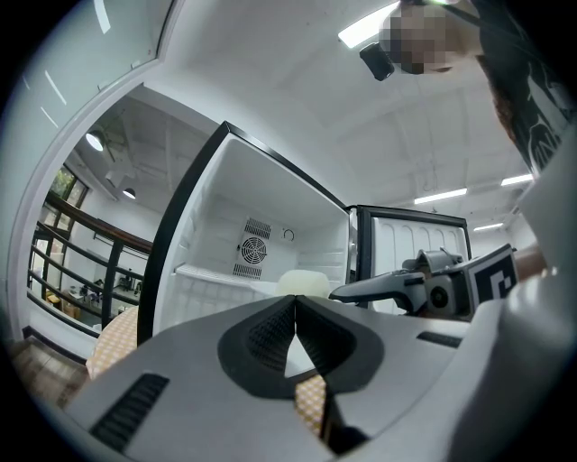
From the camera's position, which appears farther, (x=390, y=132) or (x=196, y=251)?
(x=390, y=132)

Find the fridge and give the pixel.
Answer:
(251, 243)

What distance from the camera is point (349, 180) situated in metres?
2.740

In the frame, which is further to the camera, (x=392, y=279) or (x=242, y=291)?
(x=242, y=291)

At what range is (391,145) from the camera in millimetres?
2120

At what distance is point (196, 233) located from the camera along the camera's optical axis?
303 mm

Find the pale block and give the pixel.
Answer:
(302, 282)

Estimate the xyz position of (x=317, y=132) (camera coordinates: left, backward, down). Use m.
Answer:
(-0.492, -2.140, -1.787)

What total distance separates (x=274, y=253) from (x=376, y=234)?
0.307 meters

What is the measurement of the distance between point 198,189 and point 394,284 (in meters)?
0.259

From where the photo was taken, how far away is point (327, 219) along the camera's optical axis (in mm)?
409

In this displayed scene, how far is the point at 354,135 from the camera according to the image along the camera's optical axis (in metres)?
2.164

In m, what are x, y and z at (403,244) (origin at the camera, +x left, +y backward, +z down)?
(-0.301, -0.303, 0.036)

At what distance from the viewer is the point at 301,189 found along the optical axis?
30.9cm

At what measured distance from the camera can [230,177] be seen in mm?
282

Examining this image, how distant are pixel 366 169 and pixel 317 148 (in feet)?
4.898

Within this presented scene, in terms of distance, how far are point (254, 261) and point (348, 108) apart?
2763 millimetres

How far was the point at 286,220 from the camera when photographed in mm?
462

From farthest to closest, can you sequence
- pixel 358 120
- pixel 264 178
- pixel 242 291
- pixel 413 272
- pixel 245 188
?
pixel 358 120 → pixel 242 291 → pixel 245 188 → pixel 264 178 → pixel 413 272
